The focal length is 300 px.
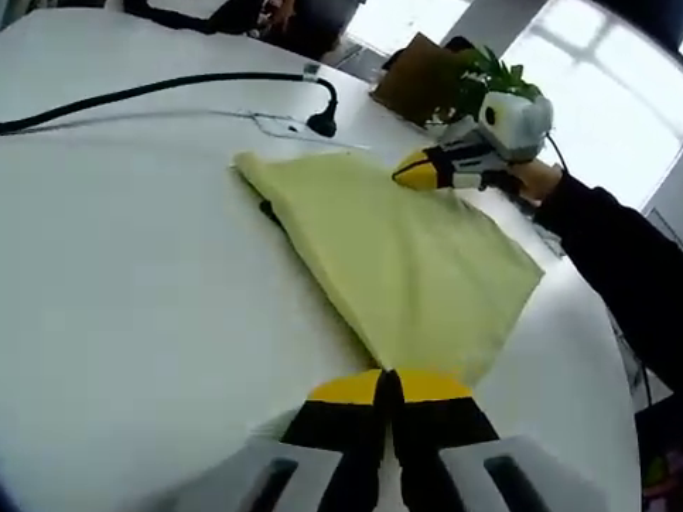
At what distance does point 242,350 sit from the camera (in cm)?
11.3

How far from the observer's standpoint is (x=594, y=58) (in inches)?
52.63

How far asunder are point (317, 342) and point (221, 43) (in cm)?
62.4

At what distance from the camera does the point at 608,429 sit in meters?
0.180

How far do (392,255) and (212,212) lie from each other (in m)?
0.121

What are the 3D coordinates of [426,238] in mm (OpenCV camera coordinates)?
(74, -15, 252)

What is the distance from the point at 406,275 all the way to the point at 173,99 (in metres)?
0.256

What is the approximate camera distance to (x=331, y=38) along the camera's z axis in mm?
1288

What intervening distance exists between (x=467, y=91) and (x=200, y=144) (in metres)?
0.790

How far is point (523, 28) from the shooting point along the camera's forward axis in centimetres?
165.9

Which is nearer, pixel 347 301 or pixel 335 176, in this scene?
pixel 347 301

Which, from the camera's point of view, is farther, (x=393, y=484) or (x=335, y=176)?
(x=335, y=176)

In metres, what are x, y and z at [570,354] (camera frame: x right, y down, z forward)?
(0.262, 0.124, 0.260)

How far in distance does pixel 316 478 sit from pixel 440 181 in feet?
1.041

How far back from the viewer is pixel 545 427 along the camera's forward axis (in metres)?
0.152

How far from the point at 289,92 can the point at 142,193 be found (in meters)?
0.343

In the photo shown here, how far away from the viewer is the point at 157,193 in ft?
0.466

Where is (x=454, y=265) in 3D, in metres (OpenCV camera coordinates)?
(0.096, 0.009, 0.241)

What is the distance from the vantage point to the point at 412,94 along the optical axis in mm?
789

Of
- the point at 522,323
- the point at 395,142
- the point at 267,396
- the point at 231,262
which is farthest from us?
the point at 395,142

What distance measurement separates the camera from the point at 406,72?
0.737m

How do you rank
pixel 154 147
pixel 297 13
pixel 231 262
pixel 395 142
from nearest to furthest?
1. pixel 231 262
2. pixel 154 147
3. pixel 395 142
4. pixel 297 13

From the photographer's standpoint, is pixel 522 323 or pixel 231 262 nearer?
pixel 231 262
